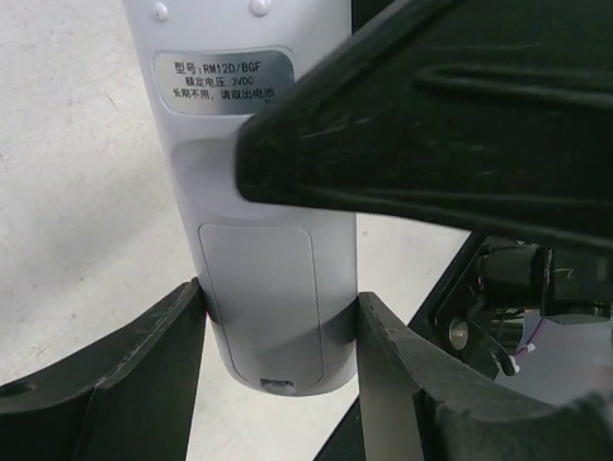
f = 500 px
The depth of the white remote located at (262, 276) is 12 cm.
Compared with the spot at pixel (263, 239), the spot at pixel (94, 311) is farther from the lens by 16 cm.
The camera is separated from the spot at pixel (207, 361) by 31 cm.
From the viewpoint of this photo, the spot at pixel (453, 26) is 7 cm away.
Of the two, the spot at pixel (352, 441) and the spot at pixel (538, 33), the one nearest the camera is the spot at pixel (538, 33).
